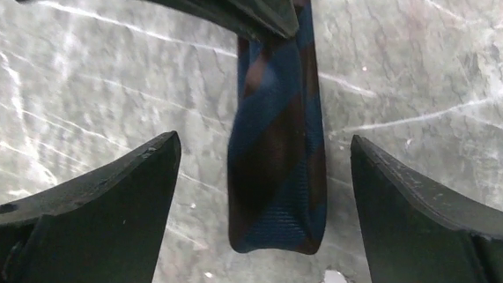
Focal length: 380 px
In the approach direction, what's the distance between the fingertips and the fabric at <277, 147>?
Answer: 0.6 cm ahead.
